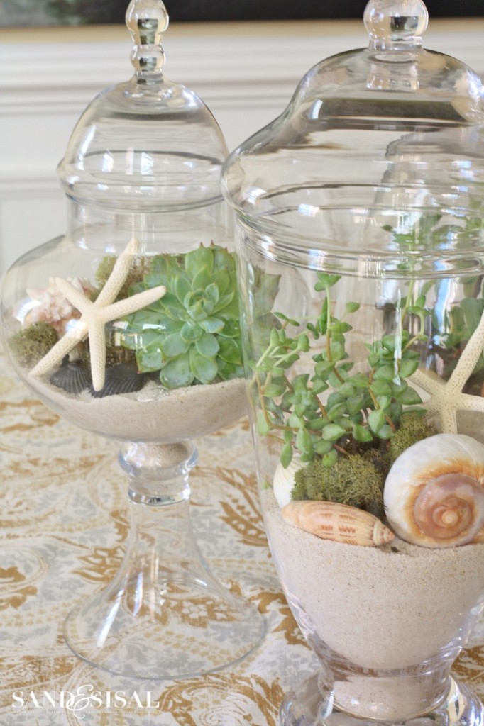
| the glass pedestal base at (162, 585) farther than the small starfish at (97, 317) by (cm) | 12 |
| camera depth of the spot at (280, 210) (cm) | 64 |
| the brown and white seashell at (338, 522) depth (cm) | 65 |
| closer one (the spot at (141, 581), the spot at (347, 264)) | spot at (347, 264) |
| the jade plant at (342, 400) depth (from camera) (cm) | 63 |
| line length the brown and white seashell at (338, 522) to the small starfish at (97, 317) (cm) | 19 |
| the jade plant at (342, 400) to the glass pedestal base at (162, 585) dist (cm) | 29 |
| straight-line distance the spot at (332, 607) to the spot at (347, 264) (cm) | 17 |
